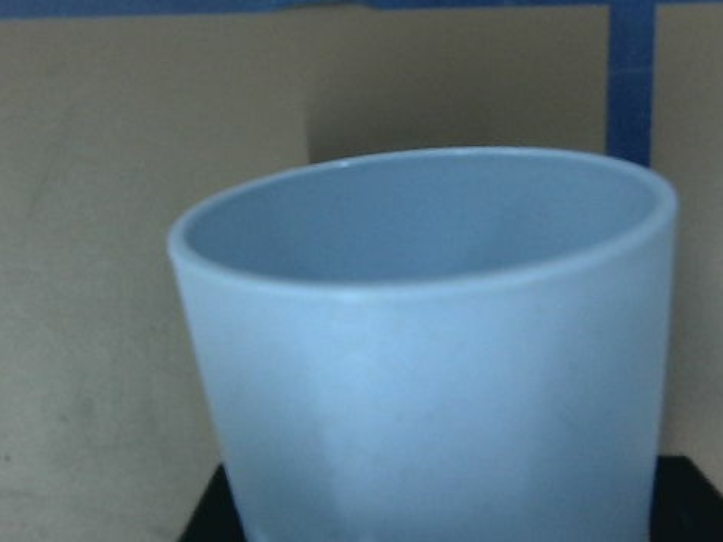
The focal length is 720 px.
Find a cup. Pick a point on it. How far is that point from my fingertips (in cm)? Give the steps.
Where the fingertips would meet: at (449, 479), depth ≈ 16.0 cm
Cup: at (429, 328), depth ≈ 8.8 cm
Forward = object depth - fingertip depth = 8.8 - 16.0 = -7.2 cm
Right of the fingertips ≈ -0.8 cm
Down from the fingertips ≈ -4.5 cm
Straight-line distance = √(forward² + right² + down²) = √((-7.2)² + (-0.8)² + (-4.5)²) = 8.5 cm
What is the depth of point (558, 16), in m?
0.15
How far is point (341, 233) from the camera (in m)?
0.16
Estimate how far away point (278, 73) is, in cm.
15.2
